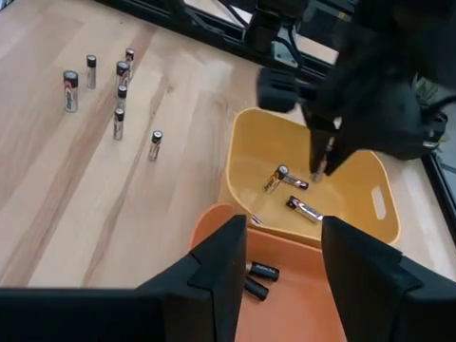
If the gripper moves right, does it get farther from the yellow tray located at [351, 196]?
No
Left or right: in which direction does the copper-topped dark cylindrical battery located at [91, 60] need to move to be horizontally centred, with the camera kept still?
Right
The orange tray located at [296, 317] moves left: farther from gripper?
No
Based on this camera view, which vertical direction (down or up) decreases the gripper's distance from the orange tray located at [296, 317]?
Down
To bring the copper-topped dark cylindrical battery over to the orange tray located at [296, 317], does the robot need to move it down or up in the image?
Down
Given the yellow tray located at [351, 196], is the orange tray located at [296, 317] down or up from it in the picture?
Down
